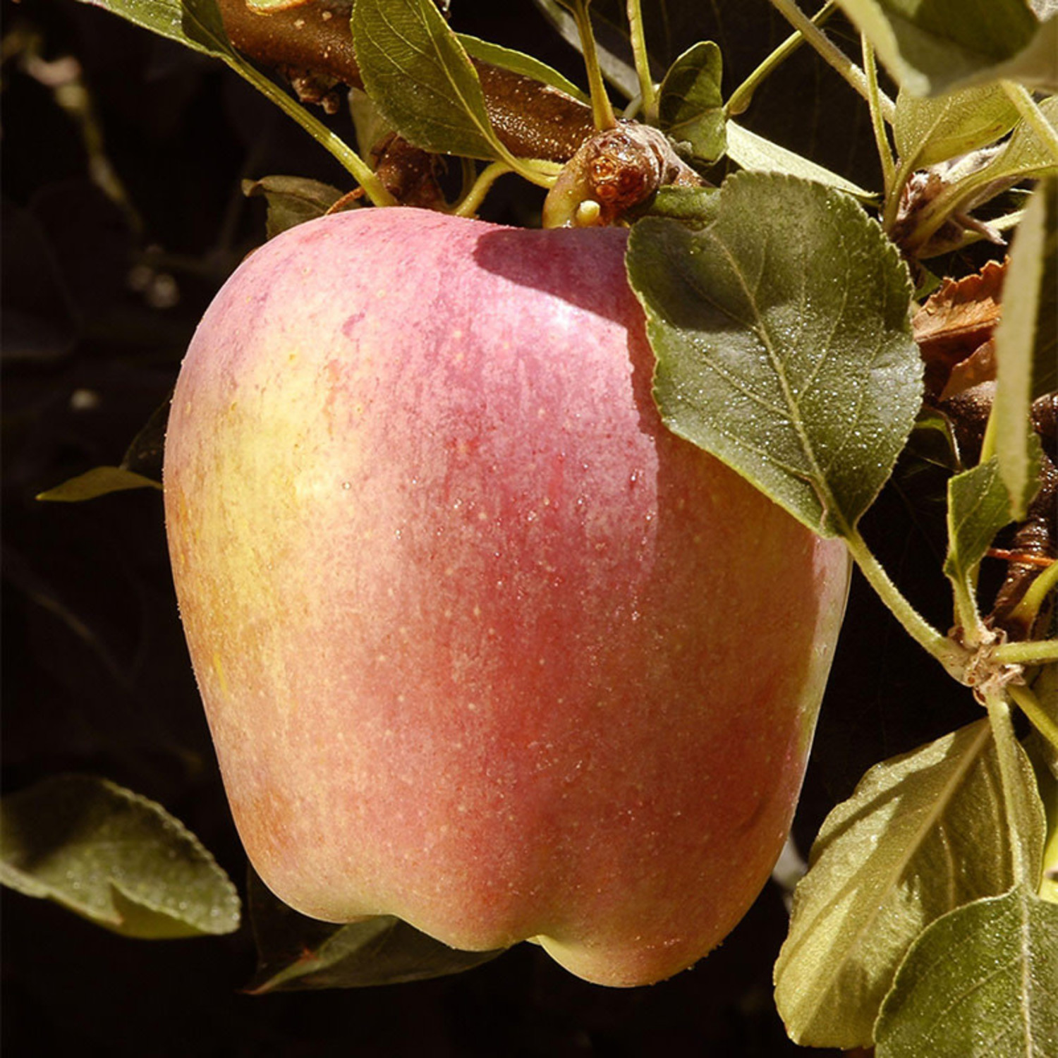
As far as I can tell, the green stem @ (1008, 779) is 23.1 cm from the camera.
The distance between the lens and the dried brown leaf @ (958, 324) is 25.1 cm.
From the viewpoint of this photo, the apple @ (487, 599) is 22.6 cm away.
